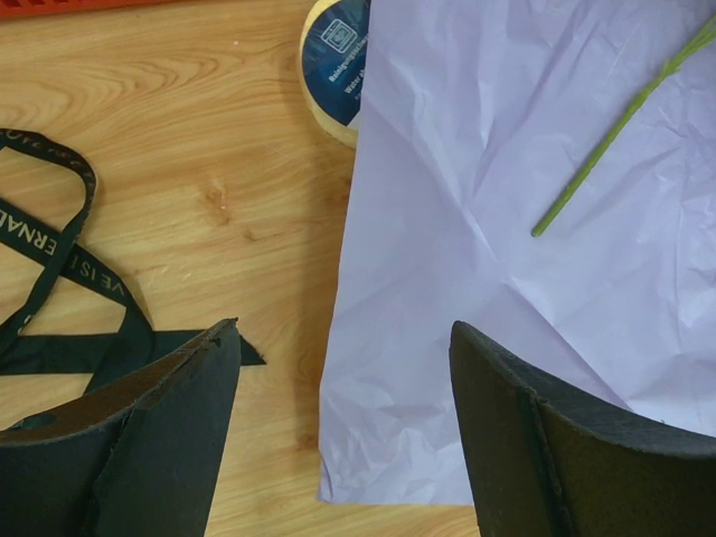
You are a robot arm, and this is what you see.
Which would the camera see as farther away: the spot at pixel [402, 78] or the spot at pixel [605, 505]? spot at pixel [402, 78]
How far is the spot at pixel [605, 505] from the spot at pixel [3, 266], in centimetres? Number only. 35.3
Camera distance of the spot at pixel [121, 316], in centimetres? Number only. 30.7
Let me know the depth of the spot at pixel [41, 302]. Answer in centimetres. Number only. 29.7
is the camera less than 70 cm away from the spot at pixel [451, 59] yes
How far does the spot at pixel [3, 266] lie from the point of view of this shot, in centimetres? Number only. 30.0
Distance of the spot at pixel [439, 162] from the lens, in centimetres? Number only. 31.8
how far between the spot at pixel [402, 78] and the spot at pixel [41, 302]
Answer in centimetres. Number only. 26.5
